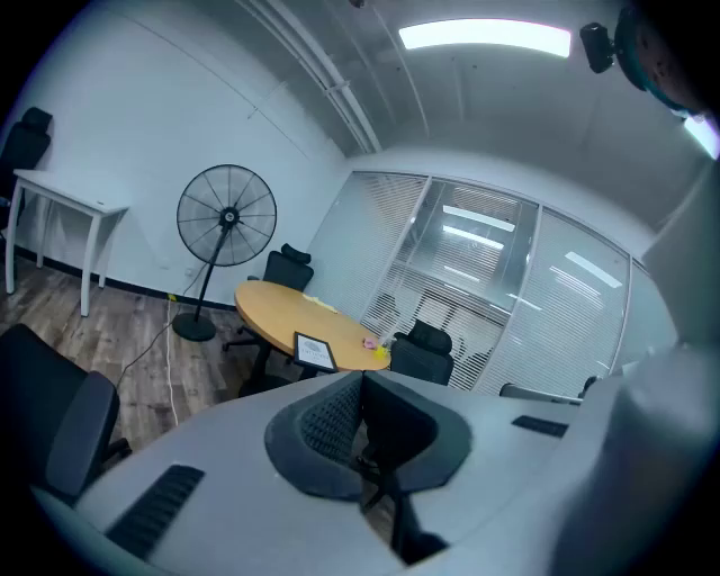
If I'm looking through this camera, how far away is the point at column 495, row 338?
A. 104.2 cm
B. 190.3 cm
A
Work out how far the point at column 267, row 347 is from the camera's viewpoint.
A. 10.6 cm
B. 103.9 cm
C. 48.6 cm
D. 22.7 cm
B
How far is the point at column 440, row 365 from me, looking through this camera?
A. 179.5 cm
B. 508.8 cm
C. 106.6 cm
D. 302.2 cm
C
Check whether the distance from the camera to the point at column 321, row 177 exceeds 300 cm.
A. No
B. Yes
A
